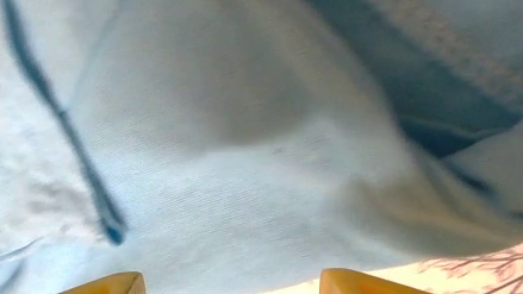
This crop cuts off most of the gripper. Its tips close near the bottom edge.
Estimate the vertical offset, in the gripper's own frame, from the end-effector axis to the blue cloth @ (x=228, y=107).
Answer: up by 1.0 inches
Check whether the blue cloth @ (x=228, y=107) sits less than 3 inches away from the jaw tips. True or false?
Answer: true
